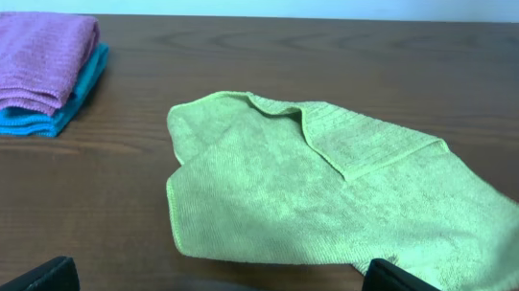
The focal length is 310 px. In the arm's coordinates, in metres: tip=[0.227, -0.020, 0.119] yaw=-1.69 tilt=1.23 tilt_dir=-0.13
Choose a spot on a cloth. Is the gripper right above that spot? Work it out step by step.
Cloth: pixel (310, 184)
Where the gripper would land: below the image
Gap right in the image: about 0.095 m
Gap up in the image: about 0.152 m
Image right, in the arm's axes = (cos(yaw), sin(yaw)) = (cos(-1.69), sin(-1.69)) = (-0.119, -0.993)
Image up, in the arm's axes = (-sin(yaw), cos(yaw)) = (0.993, -0.119)
Move = gap right * image right + gap up * image up = 0.095 * (-0.119, -0.993) + 0.152 * (0.993, -0.119) = (0.140, -0.112) m
Goal = tip + move = (0.227, -0.020) + (0.140, -0.112) = (0.367, -0.132) m
Length of the move = sqrt(0.140^2 + (-0.112)^2) = 0.179 m
Lined up (within 0.02 m)? 0.179 >= 0.02, so no
